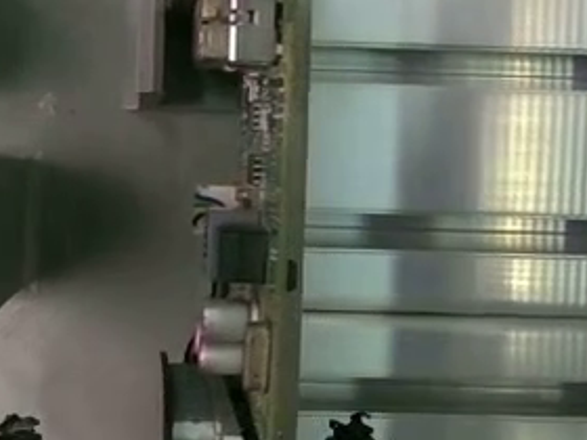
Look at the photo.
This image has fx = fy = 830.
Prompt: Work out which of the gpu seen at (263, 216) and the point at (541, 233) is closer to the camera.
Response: gpu seen at (263, 216)

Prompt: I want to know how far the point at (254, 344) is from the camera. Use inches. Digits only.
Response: 4.6

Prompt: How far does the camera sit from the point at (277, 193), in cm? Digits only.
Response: 11.9

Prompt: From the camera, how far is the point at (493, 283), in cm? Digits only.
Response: 21.2

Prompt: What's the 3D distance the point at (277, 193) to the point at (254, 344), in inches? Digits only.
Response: 0.8

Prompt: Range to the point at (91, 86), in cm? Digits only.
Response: 18.6

